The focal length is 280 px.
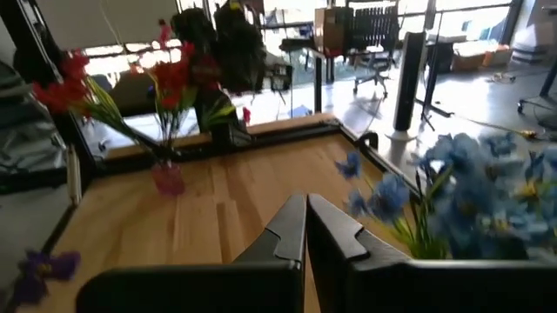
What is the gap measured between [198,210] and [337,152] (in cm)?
40.7

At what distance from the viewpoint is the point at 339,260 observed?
0.065 m

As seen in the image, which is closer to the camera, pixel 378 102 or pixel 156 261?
pixel 156 261

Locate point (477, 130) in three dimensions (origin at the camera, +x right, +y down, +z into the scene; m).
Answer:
(1.850, -0.245, 2.684)

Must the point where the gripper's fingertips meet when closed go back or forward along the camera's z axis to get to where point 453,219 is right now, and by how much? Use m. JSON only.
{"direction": "forward", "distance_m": 0.063}

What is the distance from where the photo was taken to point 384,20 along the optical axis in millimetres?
2334

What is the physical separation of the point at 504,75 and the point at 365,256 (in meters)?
5.205

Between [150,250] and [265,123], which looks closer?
[150,250]

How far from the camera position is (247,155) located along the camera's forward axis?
824 mm

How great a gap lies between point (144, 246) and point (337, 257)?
565mm

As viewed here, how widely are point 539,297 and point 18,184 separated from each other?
1.010m

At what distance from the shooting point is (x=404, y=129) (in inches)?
108.10

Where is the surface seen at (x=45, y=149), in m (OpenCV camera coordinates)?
(-2.318, -0.071, 2.720)

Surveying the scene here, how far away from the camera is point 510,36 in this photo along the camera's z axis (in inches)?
176.08

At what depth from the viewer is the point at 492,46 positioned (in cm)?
440.0

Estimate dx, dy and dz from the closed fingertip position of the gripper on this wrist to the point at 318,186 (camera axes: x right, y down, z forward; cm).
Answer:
(7.3, 5.3, 56.3)

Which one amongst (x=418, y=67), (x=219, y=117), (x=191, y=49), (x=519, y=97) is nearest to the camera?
(x=191, y=49)

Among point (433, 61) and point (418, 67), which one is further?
point (433, 61)

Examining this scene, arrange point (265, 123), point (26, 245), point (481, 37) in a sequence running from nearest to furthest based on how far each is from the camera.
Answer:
point (26, 245) → point (265, 123) → point (481, 37)

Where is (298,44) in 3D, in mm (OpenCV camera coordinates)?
(136, -1076, 2718)

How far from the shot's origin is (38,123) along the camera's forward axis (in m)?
2.145

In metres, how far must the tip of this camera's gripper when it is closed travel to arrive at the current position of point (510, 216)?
0.114

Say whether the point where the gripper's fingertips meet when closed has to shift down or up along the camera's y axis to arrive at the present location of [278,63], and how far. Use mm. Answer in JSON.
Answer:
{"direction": "up", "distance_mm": 184}

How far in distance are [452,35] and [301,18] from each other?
160.8 centimetres

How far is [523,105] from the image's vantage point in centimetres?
303.8

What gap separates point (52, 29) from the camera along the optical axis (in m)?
2.612

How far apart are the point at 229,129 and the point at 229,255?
406 millimetres
